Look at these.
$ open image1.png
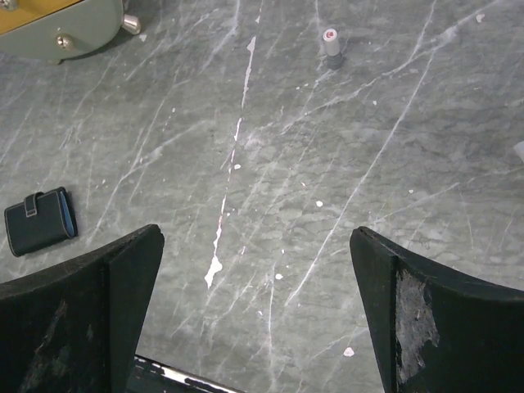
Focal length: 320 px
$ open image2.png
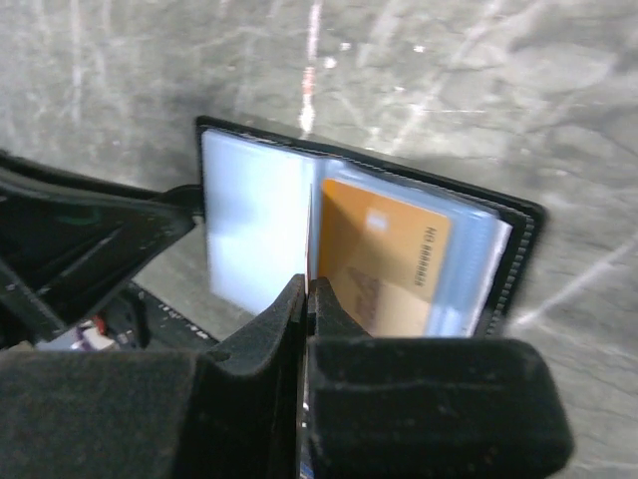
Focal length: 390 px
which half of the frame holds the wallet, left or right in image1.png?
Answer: Left.
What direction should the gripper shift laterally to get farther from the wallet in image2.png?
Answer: Left.
